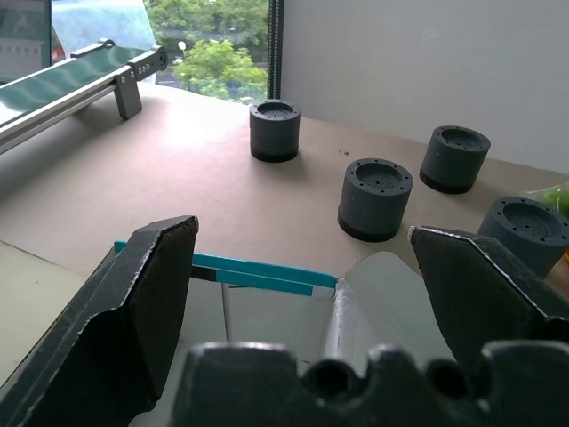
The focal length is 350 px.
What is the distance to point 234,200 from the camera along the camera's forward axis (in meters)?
0.418

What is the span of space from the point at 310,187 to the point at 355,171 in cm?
9.3

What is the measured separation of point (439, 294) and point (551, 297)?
1.13 inches

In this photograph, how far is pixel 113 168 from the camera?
18.28 inches

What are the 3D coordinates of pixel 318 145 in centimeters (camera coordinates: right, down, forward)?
(5.8, -10.3, 54.3)

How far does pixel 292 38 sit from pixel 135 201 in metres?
0.655

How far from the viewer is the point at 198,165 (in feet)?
1.580

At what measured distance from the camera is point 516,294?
62mm

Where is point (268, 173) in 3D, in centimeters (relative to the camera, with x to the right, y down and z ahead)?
(-1.7, -5.3, 47.7)

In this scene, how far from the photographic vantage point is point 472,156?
1.365 ft

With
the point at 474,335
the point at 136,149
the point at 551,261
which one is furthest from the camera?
the point at 136,149

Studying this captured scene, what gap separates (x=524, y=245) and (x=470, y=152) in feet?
0.537

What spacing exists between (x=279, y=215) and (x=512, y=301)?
0.338 m

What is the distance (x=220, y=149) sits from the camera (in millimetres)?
521

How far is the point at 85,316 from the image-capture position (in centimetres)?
5.7

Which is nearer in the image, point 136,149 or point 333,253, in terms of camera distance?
point 333,253

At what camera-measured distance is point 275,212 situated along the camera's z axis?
15.87 inches

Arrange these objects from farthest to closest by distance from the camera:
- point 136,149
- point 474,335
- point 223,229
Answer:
point 136,149 → point 223,229 → point 474,335

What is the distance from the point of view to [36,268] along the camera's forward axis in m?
0.319

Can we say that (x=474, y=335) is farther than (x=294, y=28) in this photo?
No

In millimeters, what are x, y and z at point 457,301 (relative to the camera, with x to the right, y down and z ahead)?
(40, 20, 80)

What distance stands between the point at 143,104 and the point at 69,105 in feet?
0.585

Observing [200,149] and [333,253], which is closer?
[333,253]
